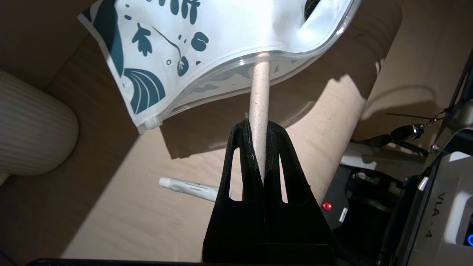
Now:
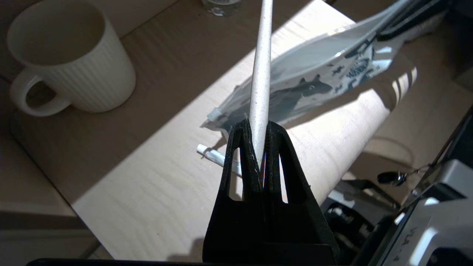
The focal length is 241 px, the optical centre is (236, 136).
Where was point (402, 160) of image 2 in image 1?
[420, 101]
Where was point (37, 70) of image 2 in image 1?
out of view
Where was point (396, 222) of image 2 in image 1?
[420, 188]
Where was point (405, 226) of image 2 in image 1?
[432, 192]
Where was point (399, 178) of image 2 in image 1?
[415, 131]
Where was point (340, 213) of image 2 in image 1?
[364, 177]
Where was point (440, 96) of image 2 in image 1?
[446, 17]
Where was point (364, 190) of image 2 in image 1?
[384, 146]
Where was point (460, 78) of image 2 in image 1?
out of view
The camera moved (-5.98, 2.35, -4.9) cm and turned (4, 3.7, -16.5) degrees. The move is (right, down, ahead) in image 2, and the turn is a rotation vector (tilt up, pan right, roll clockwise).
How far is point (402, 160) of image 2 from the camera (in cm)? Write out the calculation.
Match in image 1: (420, 101)
Lens distortion: small
Without the rotation = (420, 101) rotated by (-4, -3.7, 16.5) degrees = (396, 168)
Shift in y = 168 - 160 = 8 px, too small to triangulate
Estimated depth ≈ 109.9 cm
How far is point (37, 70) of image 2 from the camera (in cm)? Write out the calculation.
Match in image 1: out of view, so can't triangulate
Estimated depth ≈ 21.7 cm
